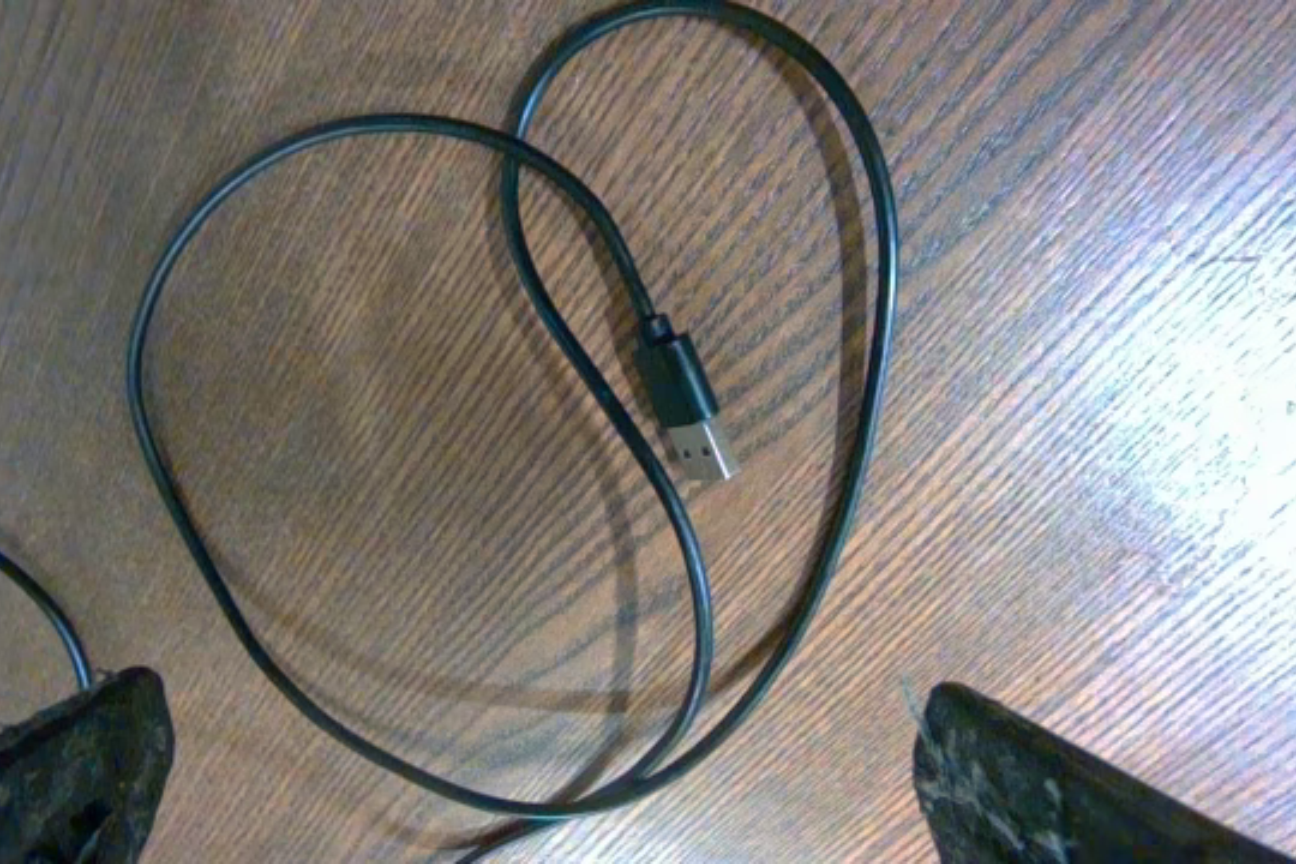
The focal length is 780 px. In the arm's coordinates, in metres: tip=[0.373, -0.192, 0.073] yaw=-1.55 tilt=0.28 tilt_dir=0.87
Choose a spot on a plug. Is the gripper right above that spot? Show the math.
Plug: pixel (682, 397)
Going straight down, the gripper lands at: (630, 503)
Error right in the image ≈ 0.011 m
Error up in the image ≈ 0.026 m
Image right, in the arm's axes = (cos(yaw), sin(yaw)) = (cos(-1.55), sin(-1.55)) = (0.021, -1.000)
Image up, in the arm's axes = (-sin(yaw), cos(yaw)) = (1.000, 0.021)
Move = error right × image right + error up × image up = 0.011 × (0.021, -1.000) + 0.026 × (1.000, 0.021) = (0.026, -0.010) m
Goal = tip + move = (0.373, -0.192) + (0.026, -0.010) = (0.399, -0.202) m
Length of the move = √(0.026² + (-0.010)²) = 0.028 m
Lined up (within 0.02 m)? 0.028 ≥ 0.02, so no
